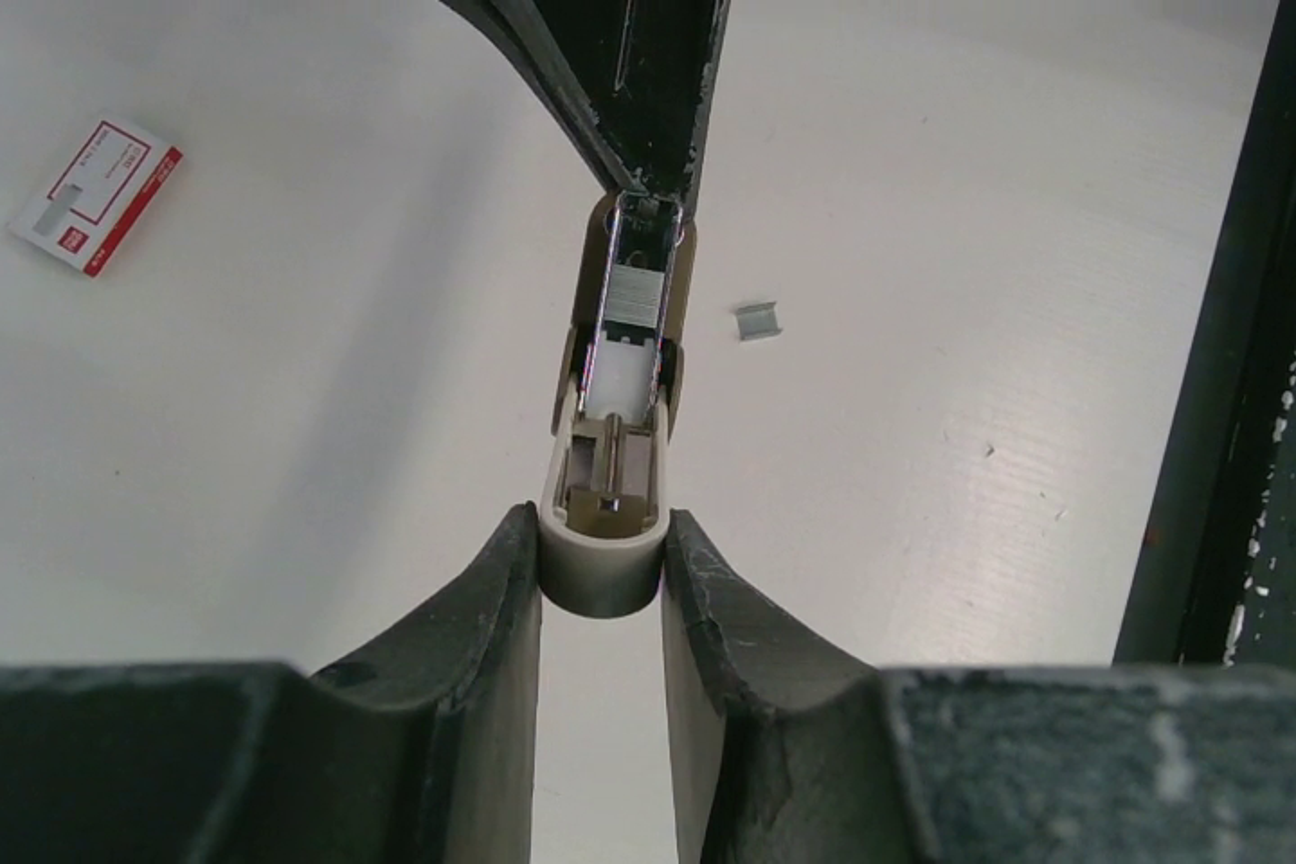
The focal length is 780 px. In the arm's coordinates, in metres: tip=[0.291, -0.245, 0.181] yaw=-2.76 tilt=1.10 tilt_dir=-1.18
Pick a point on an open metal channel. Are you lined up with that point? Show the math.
Open metal channel: at (632, 297)
Where the gripper would land if it went straight down: (604, 528)
Error right in the image ≈ 0.006 m
Error up in the image ≈ 0.053 m
Image right, in the arm's axes = (cos(yaw), sin(yaw)) = (cos(-2.76), sin(-2.76)) = (-0.928, -0.372)
Image up, in the arm's axes = (-sin(yaw), cos(yaw)) = (0.372, -0.928)
Move = error right * image right + error up * image up = 0.006 * (-0.928, -0.372) + 0.053 * (0.372, -0.928) = (0.014, -0.051) m
Goal = tip + move = (0.291, -0.245) + (0.014, -0.051) = (0.305, -0.296) m
Distance to move = sqrt(0.014^2 + (-0.051)^2) = 0.053 m
Lined up (within 0.02 m)? 0.053 >= 0.02, so no
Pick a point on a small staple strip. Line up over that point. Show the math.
Small staple strip: at (760, 323)
Where the gripper would land if it went straight down: (604, 528)
Error right in the image ≈ 0.060 m
Error up in the image ≈ 0.105 m
Image right, in the arm's axes = (cos(yaw), sin(yaw)) = (cos(-2.76), sin(-2.76)) = (-0.928, -0.372)
Image up, in the arm's axes = (-sin(yaw), cos(yaw)) = (0.372, -0.928)
Move = error right * image right + error up * image up = 0.060 * (-0.928, -0.372) + 0.105 * (0.372, -0.928) = (-0.017, -0.120) m
Goal = tip + move = (0.291, -0.245) + (-0.017, -0.120) = (0.274, -0.365) m
Distance to move = sqrt((-0.017)^2 + (-0.120)^2) = 0.121 m
Lined up already (within 0.02 m)? 0.121 >= 0.02, so no
